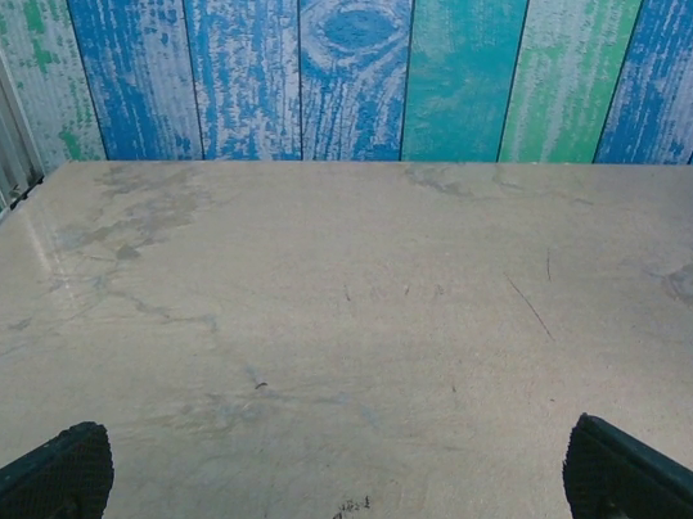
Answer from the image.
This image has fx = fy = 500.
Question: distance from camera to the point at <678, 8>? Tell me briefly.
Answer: I'd say 42.7 centimeters.

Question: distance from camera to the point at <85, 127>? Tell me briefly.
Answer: I'd say 46.6 centimeters.

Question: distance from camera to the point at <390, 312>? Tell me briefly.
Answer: I'd say 30.0 centimeters.

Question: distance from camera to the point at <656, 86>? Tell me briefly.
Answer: I'd say 46.2 centimeters.

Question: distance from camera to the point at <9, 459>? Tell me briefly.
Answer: I'd say 21.4 centimeters.

